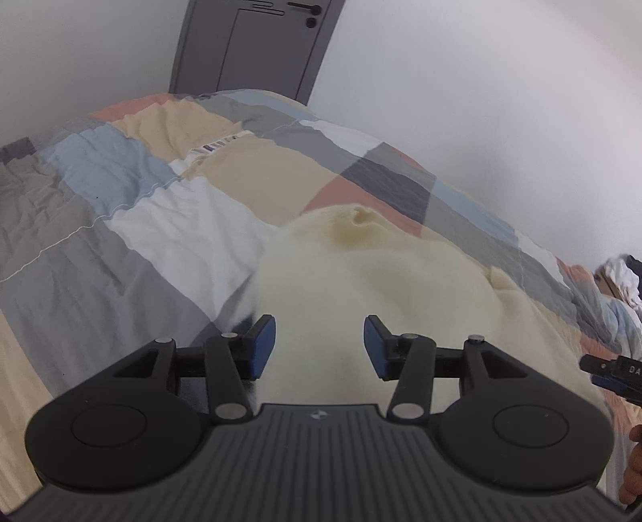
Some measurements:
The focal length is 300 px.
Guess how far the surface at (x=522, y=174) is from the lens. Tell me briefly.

The surface at (x=522, y=174) appears at a camera distance of 1.048 meters.

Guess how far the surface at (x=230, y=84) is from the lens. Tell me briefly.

The surface at (x=230, y=84) appears at a camera distance of 1.417 meters.

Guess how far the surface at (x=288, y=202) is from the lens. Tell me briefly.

The surface at (x=288, y=202) appears at a camera distance of 0.431 meters.

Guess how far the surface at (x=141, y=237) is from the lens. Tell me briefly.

The surface at (x=141, y=237) appears at a camera distance of 0.281 meters.

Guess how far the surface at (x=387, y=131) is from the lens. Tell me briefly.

The surface at (x=387, y=131) appears at a camera distance of 1.235 meters.

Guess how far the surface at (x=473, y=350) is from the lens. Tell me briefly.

The surface at (x=473, y=350) appears at a camera distance of 0.091 meters.

